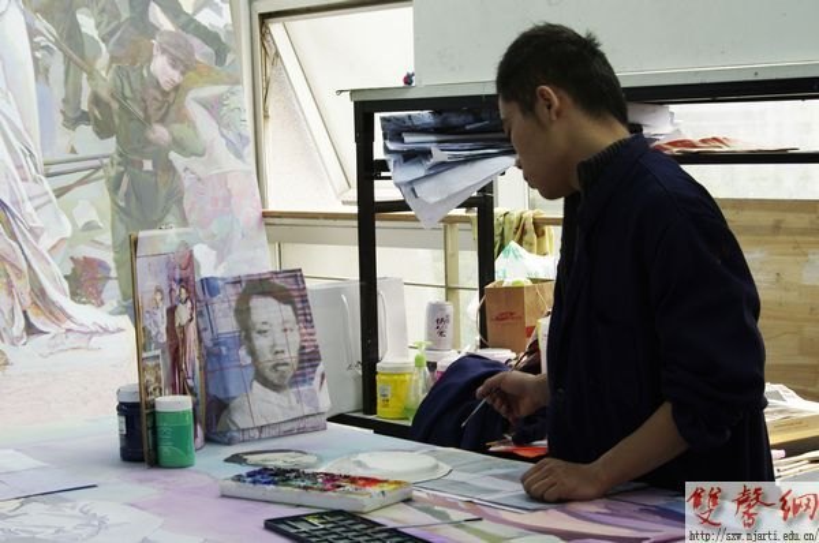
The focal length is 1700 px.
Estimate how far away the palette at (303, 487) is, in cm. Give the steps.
Edge pixels: (225, 478), (407, 499)
Actual span ≈ 26.7 cm
Span in pixels = √((407 − 225)² + (499 − 478)²) = 183 px
Depth = focal length × actual span ÷ span in pixels = 1700 × 26.7 ÷ 183 = 248.0 cm
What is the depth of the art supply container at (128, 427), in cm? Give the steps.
Edge pixels: (126, 384), (132, 462)
Actual span ≈ 12.9 cm
Span in pixels = √((132 − 126)² + (462 − 384)²) = 78 px
Depth = focal length × actual span ÷ span in pixels = 1700 × 12.9 ÷ 78 = 281.2 cm
